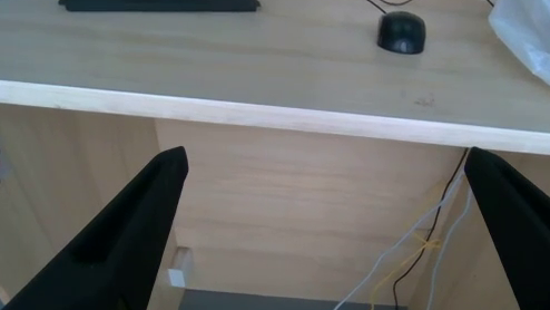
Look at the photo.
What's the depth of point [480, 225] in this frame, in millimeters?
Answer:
720
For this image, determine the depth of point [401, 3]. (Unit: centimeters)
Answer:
56
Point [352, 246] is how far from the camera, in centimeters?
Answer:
96
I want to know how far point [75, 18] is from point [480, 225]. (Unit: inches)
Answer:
30
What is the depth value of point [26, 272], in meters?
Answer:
0.47
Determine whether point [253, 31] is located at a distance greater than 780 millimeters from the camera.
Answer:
no
